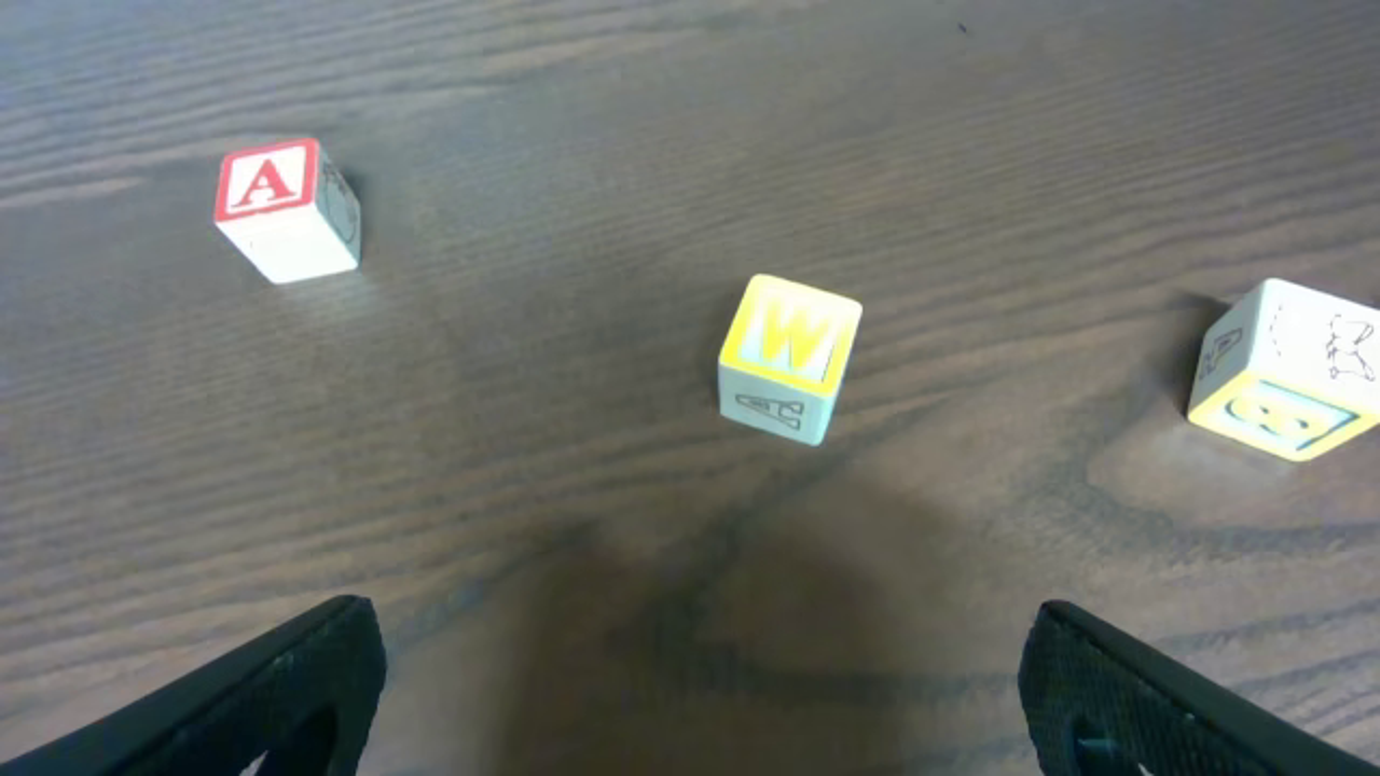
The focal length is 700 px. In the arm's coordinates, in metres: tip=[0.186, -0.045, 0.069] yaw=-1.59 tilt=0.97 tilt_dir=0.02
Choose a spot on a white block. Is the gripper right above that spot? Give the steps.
White block: at (1286, 389)
Going straight down, the gripper lands at: (708, 697)
Offset right in the picture ≈ 0.140 m
Offset up in the picture ≈ 0.065 m
Picture right, in the arm's axes = (cos(yaw), sin(yaw)) = (cos(-1.59), sin(-1.59)) = (-0.019, -1.000)
Picture up, in the arm's axes = (-sin(yaw), cos(yaw)) = (1.000, -0.019)
Move = offset right · picture right + offset up · picture up = 0.140 · (-0.019, -1.000) + 0.065 · (1.000, -0.019) = (0.062, -0.141) m
New position = tip + move = (0.186, -0.045) + (0.062, -0.141) = (0.248, -0.186) m
Length of the move = √(0.062² + (-0.141)²) = 0.154 m
Lined up (within 0.02 m)? 0.154 ≥ 0.02, so no
